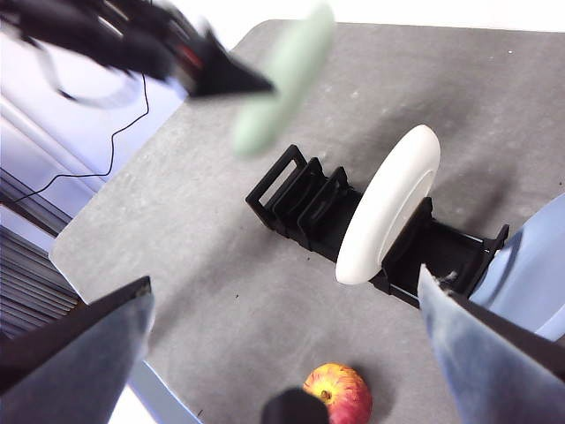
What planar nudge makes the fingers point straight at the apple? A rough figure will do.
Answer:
right: 5 centimetres, down: 24 centimetres
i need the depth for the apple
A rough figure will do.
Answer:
approx. 41 centimetres
